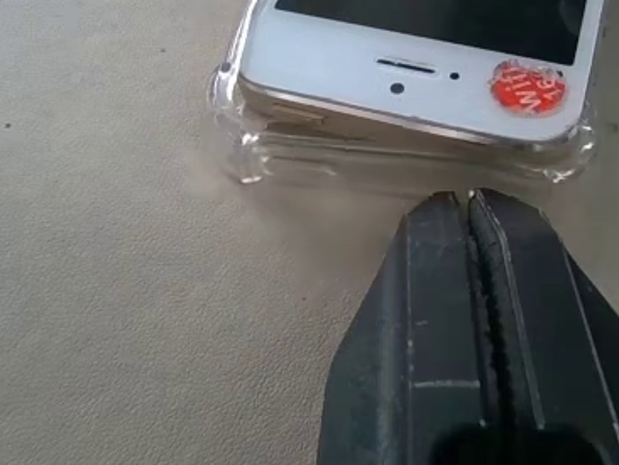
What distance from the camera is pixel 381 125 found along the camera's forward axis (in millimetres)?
98

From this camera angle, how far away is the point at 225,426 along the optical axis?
9.2cm

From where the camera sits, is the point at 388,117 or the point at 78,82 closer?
the point at 388,117

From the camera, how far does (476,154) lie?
3.81 inches

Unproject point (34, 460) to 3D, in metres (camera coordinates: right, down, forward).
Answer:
(-0.035, 0.029, 0.093)

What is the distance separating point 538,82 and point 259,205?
48 mm

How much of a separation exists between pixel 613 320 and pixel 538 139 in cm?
3.7

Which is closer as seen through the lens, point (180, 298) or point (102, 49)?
point (180, 298)

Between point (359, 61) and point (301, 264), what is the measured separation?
3.3cm

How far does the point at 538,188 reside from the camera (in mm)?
102

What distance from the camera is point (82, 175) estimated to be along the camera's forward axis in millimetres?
115

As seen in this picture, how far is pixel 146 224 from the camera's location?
110mm

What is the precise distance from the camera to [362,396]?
61 mm

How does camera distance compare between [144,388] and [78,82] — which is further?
[78,82]

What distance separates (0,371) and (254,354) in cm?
3.5

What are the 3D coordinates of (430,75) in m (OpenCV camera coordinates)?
(0.019, -0.024, 0.100)

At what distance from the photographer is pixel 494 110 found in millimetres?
96

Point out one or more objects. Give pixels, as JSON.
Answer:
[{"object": "clear plastic phone case", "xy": [247, 149]}]
